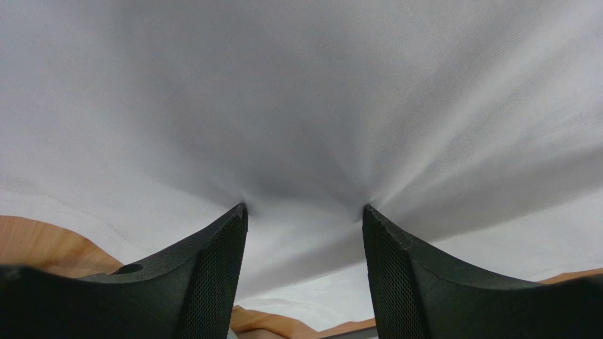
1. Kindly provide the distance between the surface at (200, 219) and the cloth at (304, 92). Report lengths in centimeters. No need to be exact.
10 cm
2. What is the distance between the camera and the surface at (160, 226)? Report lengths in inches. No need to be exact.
7 in
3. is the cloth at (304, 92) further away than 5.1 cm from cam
yes
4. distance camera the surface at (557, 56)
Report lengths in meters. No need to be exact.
0.09 m
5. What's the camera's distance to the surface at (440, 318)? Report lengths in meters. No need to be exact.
0.06 m
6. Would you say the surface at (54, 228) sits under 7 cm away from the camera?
no
